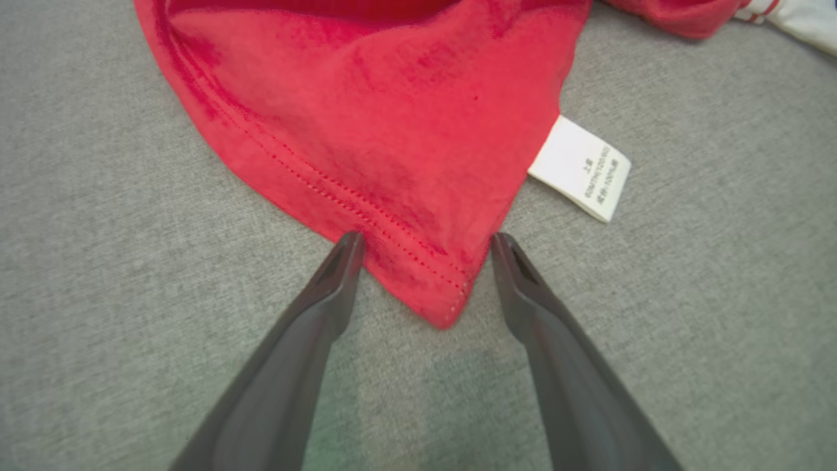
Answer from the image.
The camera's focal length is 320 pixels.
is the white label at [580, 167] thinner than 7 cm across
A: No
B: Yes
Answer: B
